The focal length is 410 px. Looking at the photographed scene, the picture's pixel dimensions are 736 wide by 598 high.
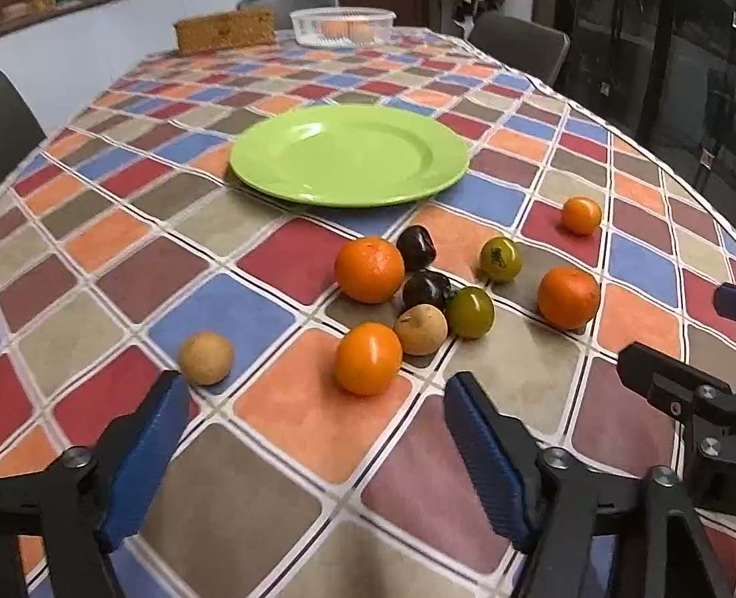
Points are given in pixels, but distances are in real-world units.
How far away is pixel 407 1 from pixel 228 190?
2461 millimetres

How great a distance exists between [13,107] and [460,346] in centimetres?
125.8

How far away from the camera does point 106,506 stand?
0.059 m

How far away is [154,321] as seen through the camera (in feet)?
0.737

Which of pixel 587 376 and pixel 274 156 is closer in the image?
pixel 587 376

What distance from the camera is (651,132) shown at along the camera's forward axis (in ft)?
3.938

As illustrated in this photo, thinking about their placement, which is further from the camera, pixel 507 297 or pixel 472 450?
pixel 507 297

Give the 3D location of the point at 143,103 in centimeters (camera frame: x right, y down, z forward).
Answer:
(-36.9, -32.5, 55.0)

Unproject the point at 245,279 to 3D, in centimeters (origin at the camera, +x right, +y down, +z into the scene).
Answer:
(-7.8, -1.2, 25.3)

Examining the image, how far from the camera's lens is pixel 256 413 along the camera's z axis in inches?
7.39

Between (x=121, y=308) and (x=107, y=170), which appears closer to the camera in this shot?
(x=121, y=308)

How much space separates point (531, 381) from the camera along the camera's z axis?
0.205m

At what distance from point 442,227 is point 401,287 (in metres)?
0.074

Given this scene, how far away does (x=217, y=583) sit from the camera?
128mm

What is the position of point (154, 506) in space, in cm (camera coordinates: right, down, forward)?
(-9.1, 9.5, 14.7)

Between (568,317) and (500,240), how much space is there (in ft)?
0.220

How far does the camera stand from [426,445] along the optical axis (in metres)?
0.180

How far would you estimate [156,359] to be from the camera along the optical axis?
20.5cm

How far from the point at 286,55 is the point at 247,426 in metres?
0.824

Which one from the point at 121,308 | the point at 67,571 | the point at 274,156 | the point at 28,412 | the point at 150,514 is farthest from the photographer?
the point at 274,156

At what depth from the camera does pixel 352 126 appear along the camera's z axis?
41.8 centimetres

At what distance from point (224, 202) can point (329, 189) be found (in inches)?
3.49

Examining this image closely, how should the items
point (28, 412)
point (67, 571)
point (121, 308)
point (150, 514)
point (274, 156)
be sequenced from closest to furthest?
point (67, 571), point (150, 514), point (28, 412), point (121, 308), point (274, 156)
